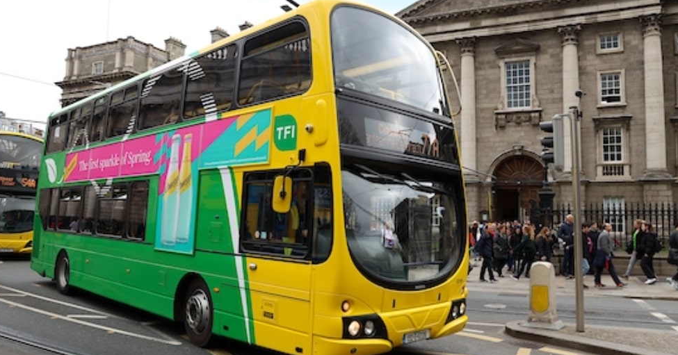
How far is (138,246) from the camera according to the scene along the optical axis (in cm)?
820

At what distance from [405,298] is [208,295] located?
2.66 meters

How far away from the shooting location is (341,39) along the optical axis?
574 cm

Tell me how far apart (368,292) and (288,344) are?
3.36ft

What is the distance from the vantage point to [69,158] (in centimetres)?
1130

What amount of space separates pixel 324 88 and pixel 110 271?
227 inches

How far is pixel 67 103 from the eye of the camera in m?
49.3

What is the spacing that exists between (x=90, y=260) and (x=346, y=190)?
664cm

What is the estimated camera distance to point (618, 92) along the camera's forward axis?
3029 cm

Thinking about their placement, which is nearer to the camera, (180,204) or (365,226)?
(365,226)

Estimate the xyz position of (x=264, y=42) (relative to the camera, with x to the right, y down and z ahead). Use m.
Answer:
(-0.92, -1.67, 6.47)

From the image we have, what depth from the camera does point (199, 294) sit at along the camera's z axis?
688 cm

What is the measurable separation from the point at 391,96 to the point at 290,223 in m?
1.88

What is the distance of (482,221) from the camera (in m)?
30.3

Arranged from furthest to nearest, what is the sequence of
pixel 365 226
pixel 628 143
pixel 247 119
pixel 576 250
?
pixel 628 143 → pixel 576 250 → pixel 247 119 → pixel 365 226

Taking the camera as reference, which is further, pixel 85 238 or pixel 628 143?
pixel 628 143

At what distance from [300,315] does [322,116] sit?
2.04m

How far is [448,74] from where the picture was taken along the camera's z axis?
2983 cm

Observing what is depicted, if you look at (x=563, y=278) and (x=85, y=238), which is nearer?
(x=85, y=238)

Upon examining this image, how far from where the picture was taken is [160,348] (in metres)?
6.78

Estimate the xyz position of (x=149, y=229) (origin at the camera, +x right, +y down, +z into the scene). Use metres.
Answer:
(-2.89, 0.80, 7.96)

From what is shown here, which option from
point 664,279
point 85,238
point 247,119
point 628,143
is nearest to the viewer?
point 247,119

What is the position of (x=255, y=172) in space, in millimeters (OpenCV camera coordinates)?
(-971, -57, 6066)
